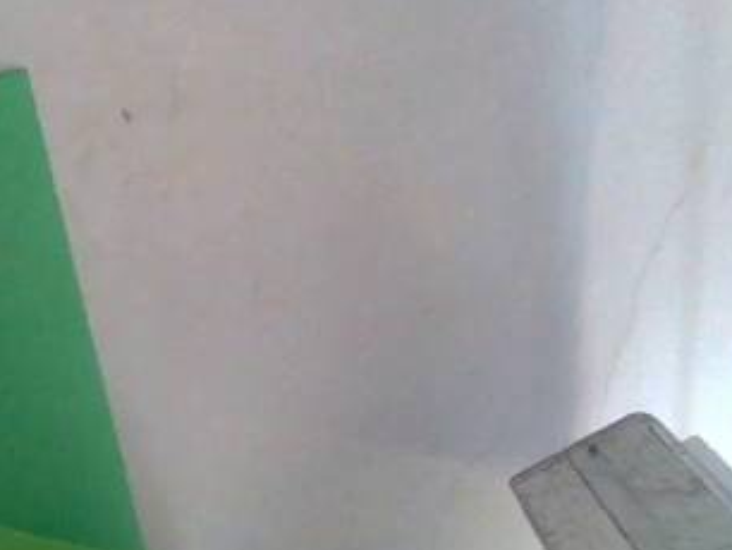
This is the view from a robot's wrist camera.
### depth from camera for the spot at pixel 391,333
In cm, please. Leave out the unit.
17.9

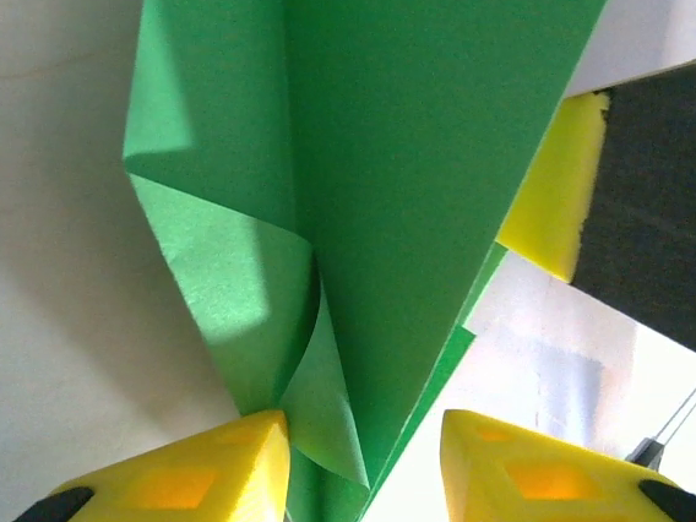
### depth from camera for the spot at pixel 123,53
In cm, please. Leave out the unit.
7.9

